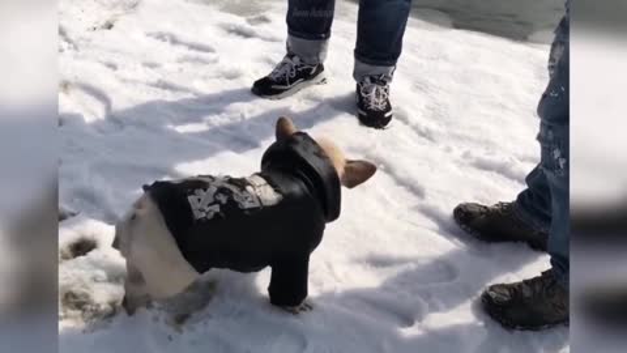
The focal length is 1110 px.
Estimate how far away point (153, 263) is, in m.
2.450
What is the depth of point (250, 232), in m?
2.512
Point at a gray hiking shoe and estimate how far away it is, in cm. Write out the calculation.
Position in the image: (498, 225)
Edges: (453, 211), (546, 239)
Apparent size = √((546 − 453)² + (239 − 211)²) = 97 px
True size ≈ 26.8 cm
Depth = focal length × true size / apparent size = 1110 × 26.8 / 97 = 306.7 cm
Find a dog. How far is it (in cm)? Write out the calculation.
Position in the image: (238, 222)
Edges: (126, 264), (374, 168)
Apparent size = √((374 − 126)² + (264 − 168)²) = 266 px
True size ≈ 60.5 cm
Depth = focal length × true size / apparent size = 1110 × 60.5 / 266 = 252.5 cm
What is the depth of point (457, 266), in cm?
296.9
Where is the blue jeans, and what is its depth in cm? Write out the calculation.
Position in the image: (551, 161)
Edges: (557, 276), (567, 12)
Apparent size = √((567 − 557)² + (276 − 12)²) = 264 px
True size ≈ 61.7 cm
Depth = focal length × true size / apparent size = 1110 × 61.7 / 264 = 259.4 cm
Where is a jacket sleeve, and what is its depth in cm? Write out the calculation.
Position in the image: (289, 280)
Edges: (281, 305), (297, 255)
Apparent size = √((297 − 281)² + (305 − 255)²) = 52 px
True size ≈ 12.4 cm
Depth = focal length × true size / apparent size = 1110 × 12.4 / 52 = 264.7 cm
